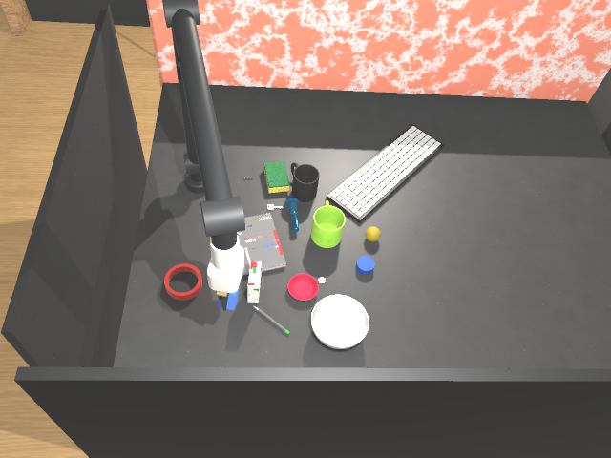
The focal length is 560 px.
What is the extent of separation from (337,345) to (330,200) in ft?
1.495

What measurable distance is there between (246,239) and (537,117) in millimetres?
1115

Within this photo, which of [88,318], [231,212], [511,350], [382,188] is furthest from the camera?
[382,188]

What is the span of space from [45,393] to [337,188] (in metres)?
1.014

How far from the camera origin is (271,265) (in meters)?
1.486

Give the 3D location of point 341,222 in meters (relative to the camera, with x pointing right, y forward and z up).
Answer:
(0.099, 1.548, 0.017)

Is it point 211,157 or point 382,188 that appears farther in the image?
point 382,188

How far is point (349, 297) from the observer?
1.405m

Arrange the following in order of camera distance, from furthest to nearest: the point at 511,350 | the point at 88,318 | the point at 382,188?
the point at 382,188 → the point at 88,318 → the point at 511,350

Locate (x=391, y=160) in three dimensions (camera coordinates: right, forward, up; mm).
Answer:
(267, 1735, 211)

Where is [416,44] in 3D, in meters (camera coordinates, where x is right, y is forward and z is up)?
(0.354, 1.784, 0.588)

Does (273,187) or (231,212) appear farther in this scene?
(273,187)

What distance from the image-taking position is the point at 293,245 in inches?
60.83

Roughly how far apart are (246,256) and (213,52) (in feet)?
2.337

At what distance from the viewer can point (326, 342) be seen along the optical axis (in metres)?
1.374

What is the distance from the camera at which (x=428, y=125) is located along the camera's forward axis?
1.864 meters

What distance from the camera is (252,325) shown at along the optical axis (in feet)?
4.585

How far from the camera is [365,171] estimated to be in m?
1.702

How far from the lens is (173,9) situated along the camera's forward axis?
42.73 inches

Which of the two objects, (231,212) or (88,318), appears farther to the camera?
(88,318)

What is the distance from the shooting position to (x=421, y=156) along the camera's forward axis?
5.766ft

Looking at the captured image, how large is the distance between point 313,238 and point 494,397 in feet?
2.400

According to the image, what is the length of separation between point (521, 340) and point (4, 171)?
7.307 ft
